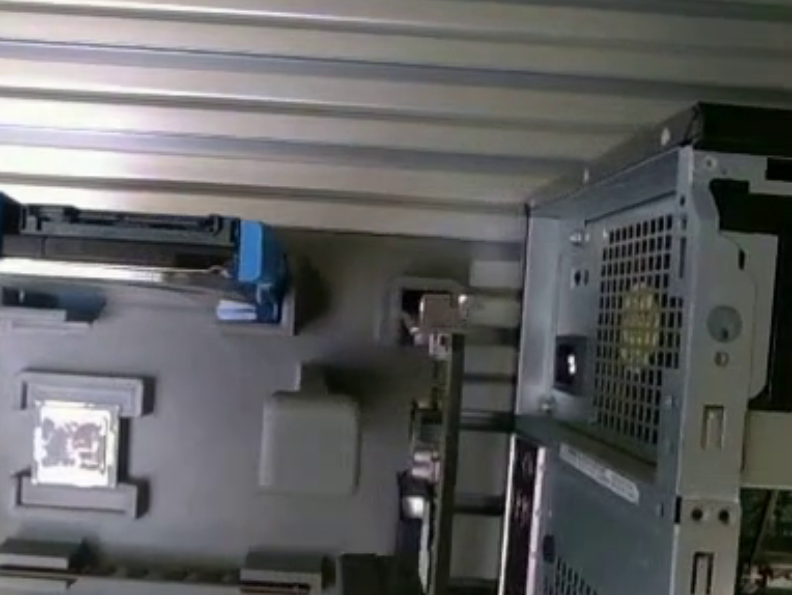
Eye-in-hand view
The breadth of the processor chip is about 3.6 cm.
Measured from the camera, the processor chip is 36.0 cm away.
